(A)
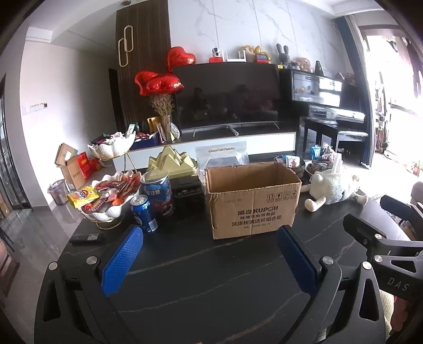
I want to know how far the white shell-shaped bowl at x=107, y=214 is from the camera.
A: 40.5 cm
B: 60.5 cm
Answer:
A
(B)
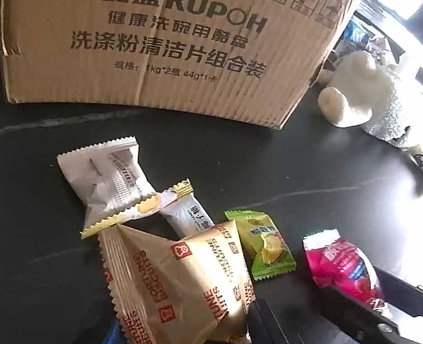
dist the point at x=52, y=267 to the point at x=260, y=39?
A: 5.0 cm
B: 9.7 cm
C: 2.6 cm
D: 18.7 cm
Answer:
D
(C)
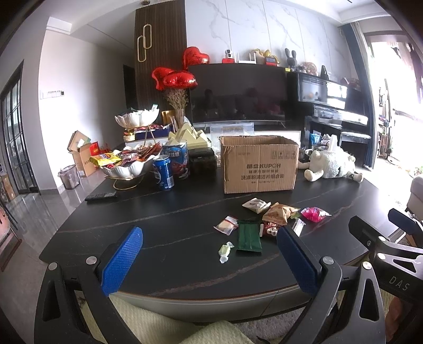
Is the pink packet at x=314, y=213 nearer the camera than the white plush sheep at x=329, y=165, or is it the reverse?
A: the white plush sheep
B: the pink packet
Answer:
B
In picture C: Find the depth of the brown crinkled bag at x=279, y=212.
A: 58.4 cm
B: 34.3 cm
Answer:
B
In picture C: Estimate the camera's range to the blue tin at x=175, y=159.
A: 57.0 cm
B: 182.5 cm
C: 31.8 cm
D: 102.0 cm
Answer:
A
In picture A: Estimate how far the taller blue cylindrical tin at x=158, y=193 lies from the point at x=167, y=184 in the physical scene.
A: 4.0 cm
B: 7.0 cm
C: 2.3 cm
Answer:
A
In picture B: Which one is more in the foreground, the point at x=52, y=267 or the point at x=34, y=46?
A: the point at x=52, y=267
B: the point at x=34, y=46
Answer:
A
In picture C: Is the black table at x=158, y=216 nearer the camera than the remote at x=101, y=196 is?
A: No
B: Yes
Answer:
B
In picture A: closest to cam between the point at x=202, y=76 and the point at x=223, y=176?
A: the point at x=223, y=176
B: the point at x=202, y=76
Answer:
A
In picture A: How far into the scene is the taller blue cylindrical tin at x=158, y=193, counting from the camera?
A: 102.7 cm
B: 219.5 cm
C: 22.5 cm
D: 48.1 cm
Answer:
D
